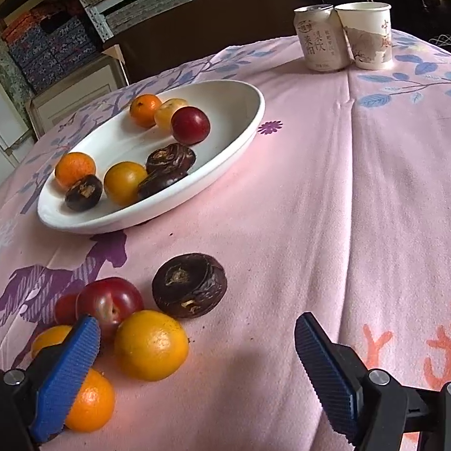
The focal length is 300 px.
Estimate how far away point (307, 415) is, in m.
0.104
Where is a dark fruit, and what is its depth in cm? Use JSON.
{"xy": [189, 285], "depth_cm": 15.5}
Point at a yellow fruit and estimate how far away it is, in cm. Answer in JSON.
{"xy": [152, 344], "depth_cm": 13.0}
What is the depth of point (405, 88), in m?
0.224
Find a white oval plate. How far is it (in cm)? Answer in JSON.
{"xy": [235, 106], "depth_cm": 29.5}
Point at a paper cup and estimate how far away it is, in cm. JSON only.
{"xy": [366, 21], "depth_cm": 23.2}
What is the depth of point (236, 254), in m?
0.185
